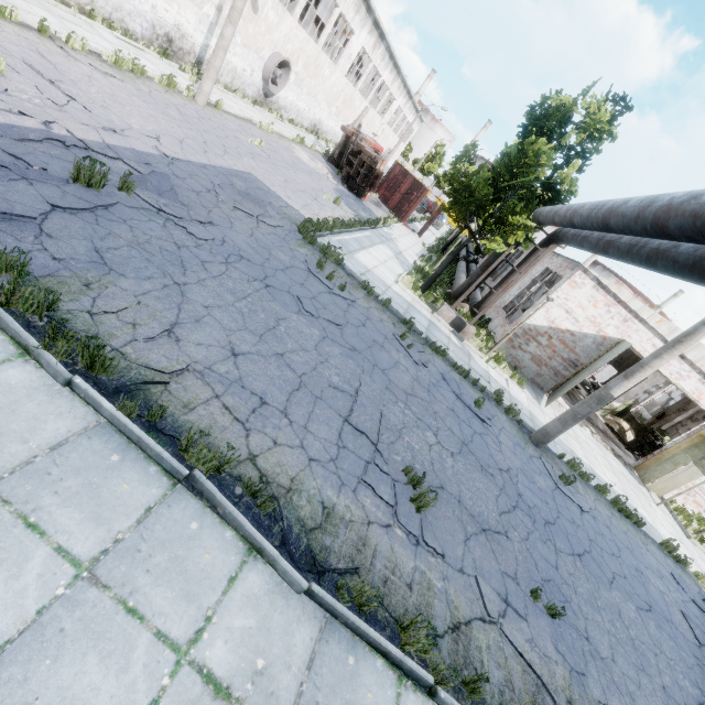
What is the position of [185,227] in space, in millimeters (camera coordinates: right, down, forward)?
(-3368, -2523, 7113)

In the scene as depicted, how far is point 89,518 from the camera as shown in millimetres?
2939

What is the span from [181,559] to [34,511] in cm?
119

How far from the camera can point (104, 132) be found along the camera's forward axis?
25.6 ft

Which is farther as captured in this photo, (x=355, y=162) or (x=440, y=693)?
(x=355, y=162)

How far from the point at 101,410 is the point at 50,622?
69.2 inches

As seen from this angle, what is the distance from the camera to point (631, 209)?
509 cm

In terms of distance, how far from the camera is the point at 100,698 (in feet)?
7.60

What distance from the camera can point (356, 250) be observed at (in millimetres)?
14102

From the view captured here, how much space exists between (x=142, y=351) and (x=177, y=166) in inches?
272

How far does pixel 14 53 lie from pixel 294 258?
749 cm

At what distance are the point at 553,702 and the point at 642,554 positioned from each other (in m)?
8.11

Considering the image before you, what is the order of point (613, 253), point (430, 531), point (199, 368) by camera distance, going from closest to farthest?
1. point (199, 368)
2. point (430, 531)
3. point (613, 253)

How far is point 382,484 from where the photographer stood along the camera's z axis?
5.39 m

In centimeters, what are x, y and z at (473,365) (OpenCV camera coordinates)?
(440, 46, 1287)

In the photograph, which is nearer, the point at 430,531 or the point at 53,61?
the point at 430,531

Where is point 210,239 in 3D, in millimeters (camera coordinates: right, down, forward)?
(-2969, -2369, 7395)

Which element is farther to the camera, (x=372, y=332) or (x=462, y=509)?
(x=372, y=332)

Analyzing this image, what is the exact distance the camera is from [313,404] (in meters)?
5.75

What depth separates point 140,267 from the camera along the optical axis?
5504 mm

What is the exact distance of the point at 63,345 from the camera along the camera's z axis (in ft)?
11.6

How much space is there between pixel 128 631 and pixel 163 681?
43 cm

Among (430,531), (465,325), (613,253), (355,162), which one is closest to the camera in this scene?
(430,531)
